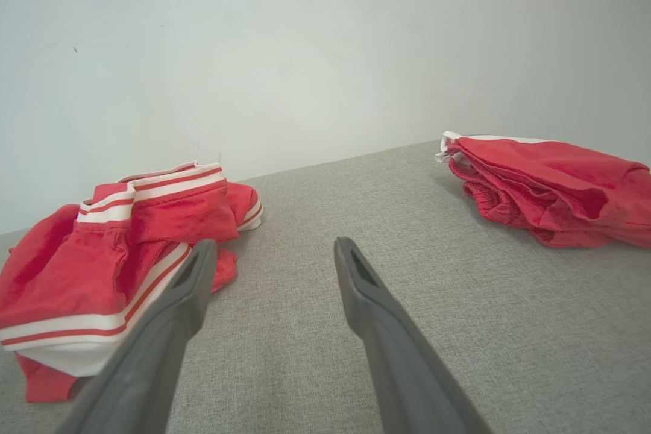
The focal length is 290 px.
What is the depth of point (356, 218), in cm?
29.7
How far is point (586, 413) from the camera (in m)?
0.140
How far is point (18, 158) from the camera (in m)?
0.597
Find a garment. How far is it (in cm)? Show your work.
Position in the image: (90, 267)
Endpoints: (10, 350), (212, 164)
Apparent span = √((212 − 10)² + (350 − 164)²) = 275 px
True span ≈ 18.5 cm
Depth = focal length × true span ÷ apparent span = 290 × 18.5 ÷ 275 = 19.5 cm
